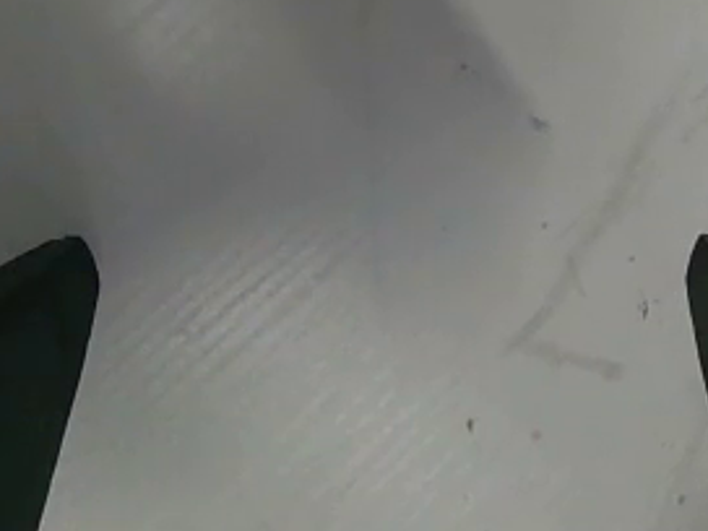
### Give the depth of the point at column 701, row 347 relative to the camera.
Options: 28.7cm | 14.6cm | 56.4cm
14.6cm

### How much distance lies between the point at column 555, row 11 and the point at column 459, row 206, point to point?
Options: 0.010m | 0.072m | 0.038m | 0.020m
0.038m

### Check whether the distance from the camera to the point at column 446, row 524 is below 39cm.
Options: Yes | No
Yes

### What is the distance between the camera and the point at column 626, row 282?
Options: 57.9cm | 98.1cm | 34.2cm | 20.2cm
20.2cm

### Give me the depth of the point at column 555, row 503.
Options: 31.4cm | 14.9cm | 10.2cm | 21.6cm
21.6cm

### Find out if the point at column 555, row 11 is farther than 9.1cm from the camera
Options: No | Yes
Yes

